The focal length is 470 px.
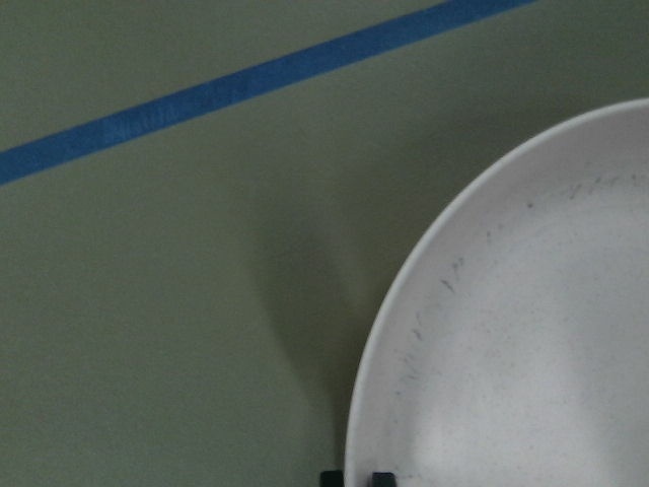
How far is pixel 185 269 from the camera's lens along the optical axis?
157mm

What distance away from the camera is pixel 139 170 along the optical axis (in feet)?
0.510

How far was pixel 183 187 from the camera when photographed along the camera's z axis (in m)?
0.157

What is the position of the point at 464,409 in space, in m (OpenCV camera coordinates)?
(0.048, 0.056, 0.163)

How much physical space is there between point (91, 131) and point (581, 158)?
0.522ft

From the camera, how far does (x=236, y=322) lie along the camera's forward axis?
0.159 metres

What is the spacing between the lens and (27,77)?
15.1 centimetres

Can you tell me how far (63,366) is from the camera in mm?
153

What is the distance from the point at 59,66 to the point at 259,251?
3.46 inches

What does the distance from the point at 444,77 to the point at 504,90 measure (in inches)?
0.89

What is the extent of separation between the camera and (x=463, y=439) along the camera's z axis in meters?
0.161

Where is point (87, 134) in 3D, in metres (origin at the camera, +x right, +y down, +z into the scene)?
(-0.077, -0.036, 0.154)

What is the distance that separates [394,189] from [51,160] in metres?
0.114

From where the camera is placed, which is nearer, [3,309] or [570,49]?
[3,309]

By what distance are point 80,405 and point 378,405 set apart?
3.84 inches

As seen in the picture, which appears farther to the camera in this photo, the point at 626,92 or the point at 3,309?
the point at 626,92

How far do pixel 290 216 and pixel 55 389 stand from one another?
0.095 m

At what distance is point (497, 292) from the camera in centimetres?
16.3

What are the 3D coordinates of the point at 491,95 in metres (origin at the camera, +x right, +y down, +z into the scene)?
(0.060, -0.054, 0.169)

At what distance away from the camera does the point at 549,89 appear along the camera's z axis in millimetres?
172

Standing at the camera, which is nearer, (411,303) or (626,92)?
(411,303)
